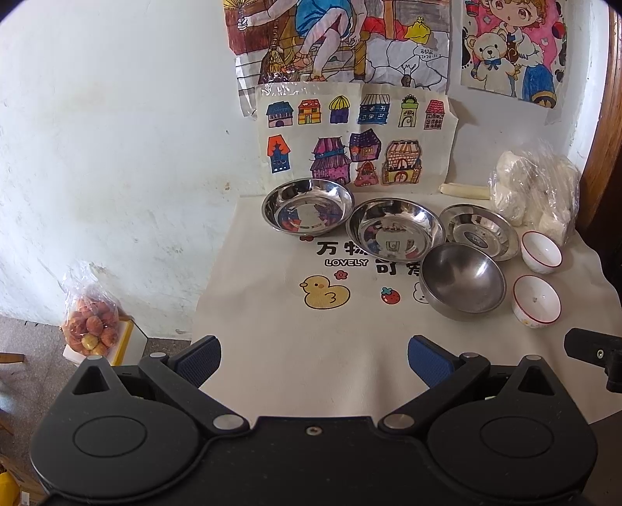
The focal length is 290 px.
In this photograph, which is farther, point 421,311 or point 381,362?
point 421,311

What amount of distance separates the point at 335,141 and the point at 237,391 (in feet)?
1.48

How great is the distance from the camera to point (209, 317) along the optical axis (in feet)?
1.27

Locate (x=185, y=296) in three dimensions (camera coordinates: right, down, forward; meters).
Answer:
(-0.414, 0.091, 0.863)

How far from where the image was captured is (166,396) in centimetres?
6.7

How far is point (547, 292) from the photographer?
343 millimetres

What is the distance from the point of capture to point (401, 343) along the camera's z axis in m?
0.35

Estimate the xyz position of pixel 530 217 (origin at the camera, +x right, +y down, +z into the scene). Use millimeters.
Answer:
(425, -98, 452)

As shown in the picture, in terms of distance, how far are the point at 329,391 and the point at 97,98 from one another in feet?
2.27

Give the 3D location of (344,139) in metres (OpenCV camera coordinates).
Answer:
(0.055, -0.240, 0.510)

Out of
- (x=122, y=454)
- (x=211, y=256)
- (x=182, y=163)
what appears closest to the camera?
(x=122, y=454)

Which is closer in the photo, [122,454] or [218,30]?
[122,454]

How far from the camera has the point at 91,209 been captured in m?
0.61

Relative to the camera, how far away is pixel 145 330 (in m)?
1.05

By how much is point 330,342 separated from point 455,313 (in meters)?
0.16

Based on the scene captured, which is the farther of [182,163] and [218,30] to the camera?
[182,163]

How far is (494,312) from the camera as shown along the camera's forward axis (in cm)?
36.4

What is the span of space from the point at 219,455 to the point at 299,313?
0.35 metres

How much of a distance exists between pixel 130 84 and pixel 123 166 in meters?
0.20

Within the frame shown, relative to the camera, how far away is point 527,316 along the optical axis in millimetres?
314

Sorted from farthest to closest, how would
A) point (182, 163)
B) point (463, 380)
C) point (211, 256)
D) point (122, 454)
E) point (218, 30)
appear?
1. point (211, 256)
2. point (182, 163)
3. point (218, 30)
4. point (463, 380)
5. point (122, 454)

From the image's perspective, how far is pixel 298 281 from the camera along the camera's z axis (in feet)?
1.42

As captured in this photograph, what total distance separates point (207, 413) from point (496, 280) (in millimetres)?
402
